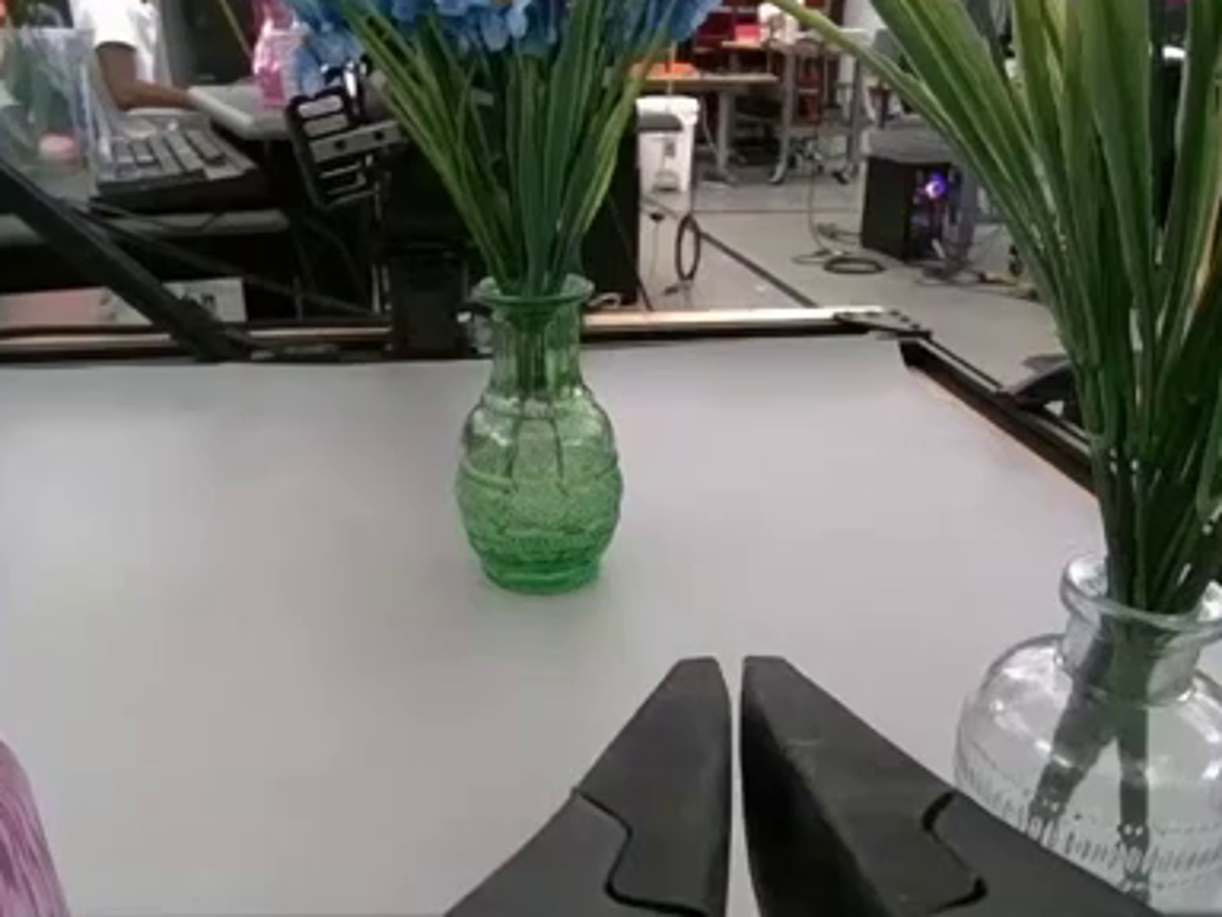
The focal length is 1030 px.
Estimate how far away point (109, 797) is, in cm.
31.7
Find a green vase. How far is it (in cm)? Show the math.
Location: (539, 460)
Edges: (539, 297), (539, 590)
Size in pixels = 590 - 297 = 293 px
True size ~ 12.3 cm
Depth = focal length * true size / size in pixels = 1030 * 12.3 / 293 = 43.2 cm
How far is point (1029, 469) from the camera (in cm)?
59.1
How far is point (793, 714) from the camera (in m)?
0.09
